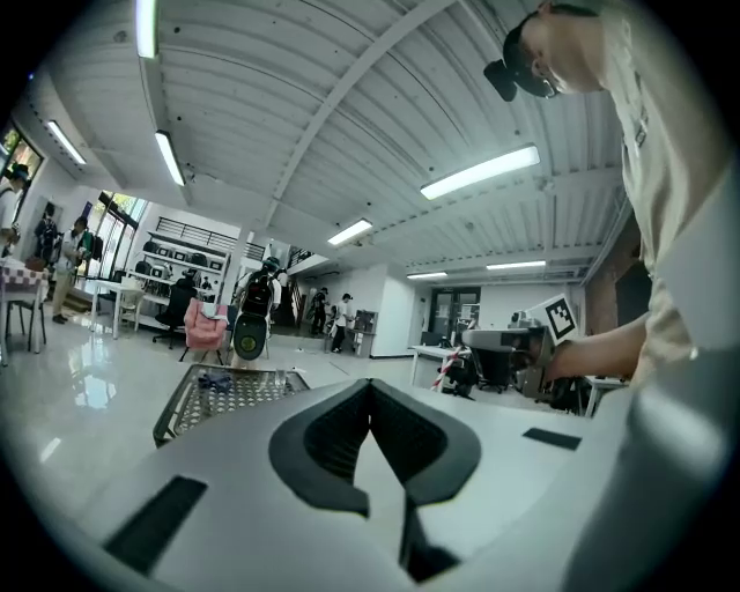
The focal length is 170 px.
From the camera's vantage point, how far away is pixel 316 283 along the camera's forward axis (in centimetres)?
710.2

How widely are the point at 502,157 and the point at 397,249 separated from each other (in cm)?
318.2

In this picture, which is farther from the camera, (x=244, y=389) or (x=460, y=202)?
(x=460, y=202)

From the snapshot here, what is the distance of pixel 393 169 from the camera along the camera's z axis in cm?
188.6

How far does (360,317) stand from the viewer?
5285 millimetres

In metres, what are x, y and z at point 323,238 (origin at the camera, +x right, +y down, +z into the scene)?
(-1.188, -1.454, 4.258)

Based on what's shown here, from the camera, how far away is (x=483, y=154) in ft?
4.47

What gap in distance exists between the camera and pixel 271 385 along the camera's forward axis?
78.2 cm

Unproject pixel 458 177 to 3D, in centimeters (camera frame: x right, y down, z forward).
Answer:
(87.5, -116.7, 142.0)

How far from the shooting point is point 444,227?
2.92m

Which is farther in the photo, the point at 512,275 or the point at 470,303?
the point at 470,303

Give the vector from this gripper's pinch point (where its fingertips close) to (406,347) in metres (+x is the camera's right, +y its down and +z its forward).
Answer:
(1.191, 1.648, 5.392)

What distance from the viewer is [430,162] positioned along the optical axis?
167.8cm

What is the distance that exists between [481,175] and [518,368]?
188.8cm

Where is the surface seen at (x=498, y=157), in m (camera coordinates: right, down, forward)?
(1.122, -1.200, 1.070)

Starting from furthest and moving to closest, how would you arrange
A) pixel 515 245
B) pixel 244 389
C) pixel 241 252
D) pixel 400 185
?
pixel 241 252 → pixel 515 245 → pixel 400 185 → pixel 244 389

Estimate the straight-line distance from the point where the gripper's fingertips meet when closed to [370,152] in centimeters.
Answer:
231.5

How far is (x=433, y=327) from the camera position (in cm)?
586.1

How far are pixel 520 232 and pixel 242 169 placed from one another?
15.504 feet

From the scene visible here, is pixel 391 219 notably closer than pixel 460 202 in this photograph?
No

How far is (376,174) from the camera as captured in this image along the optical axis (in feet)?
6.58

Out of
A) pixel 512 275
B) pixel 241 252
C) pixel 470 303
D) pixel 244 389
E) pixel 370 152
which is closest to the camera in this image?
pixel 244 389

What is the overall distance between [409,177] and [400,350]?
4735 millimetres

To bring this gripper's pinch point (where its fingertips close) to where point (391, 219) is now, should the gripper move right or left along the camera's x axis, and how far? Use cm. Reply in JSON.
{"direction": "right", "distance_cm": 38.6}

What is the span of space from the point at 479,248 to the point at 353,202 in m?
2.76

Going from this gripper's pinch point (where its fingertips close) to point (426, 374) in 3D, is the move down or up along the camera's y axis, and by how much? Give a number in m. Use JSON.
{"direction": "down", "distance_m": 1.819}

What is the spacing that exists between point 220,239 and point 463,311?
11.02 meters
